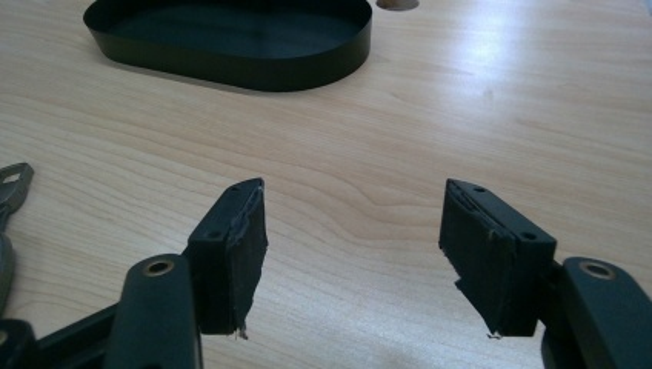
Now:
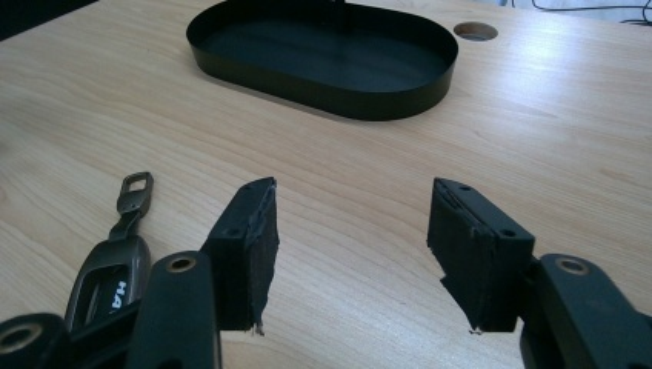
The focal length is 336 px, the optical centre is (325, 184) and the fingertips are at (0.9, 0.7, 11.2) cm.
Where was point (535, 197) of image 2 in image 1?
[451, 150]
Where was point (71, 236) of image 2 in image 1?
out of view
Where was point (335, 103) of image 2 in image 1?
[248, 76]
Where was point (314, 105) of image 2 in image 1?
[225, 81]
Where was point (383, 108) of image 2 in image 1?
[298, 76]
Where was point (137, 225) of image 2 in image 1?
[6, 221]
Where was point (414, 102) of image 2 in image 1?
[331, 67]
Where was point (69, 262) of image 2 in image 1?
out of view
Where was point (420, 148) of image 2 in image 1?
[335, 114]
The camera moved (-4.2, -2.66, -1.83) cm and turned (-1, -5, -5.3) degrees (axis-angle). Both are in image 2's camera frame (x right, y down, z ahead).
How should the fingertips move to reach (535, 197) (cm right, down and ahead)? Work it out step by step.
Match in image 1: (451, 150)
Lens distortion: small
Corrected for the turn = (451, 150) rotated by (1, 5, 5.3) degrees = (489, 156)
Parallax in x = 489 − 535 = -46 px
Pixels from centre = 489 − 325 = 164 px
Depth = (focal length × move right − pixels from centre × move ahead) / parallax = (336 × (-4.2) − 164 × (-1.83)) / (-46) = (-1411.2 − (-300.12)) / (-46) = -1111.08 / (-46) = 24.2 cm
Right of the camera ≈ 15.4 cm
Down from the camera ≈ 1.0 cm
From the fingertips = (right, down, depth) − fingertips = (15.4, 1.0, 24.2) − (0.9, 0.7, 11.2) = (14.5, 0.3, 13.0) cm
Between the fingers? no
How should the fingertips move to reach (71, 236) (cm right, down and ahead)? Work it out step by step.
Match in image 1: out of view, so can't triangulate
Depth by eye ≈ 23.1 cm
Right of the camera ≈ -17.7 cm
Down from the camera ≈ 3.6 cm
From the fingertips = (right, down, depth) − fingertips = (-17.7, 3.6, 23.1) − (0.9, 0.7, 11.2) = (-18.6, 2.9, 11.9) cm
Between the fingers? no
